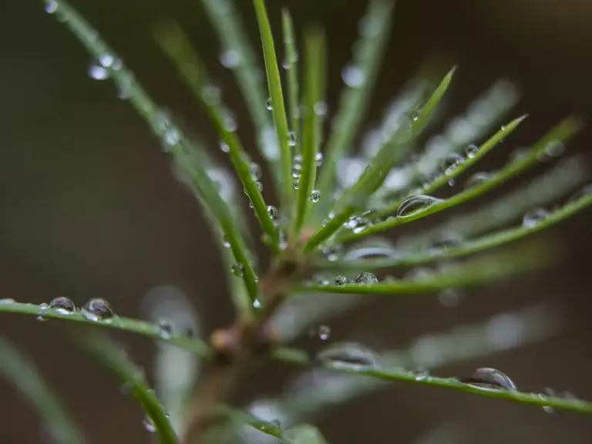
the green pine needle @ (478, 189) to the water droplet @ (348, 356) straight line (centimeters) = 2.1
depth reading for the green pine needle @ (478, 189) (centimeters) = 6.1
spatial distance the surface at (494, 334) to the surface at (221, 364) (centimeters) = 3.0
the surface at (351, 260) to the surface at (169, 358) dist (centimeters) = 2.9
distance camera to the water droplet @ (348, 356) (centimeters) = 7.4
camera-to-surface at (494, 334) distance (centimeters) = 8.9
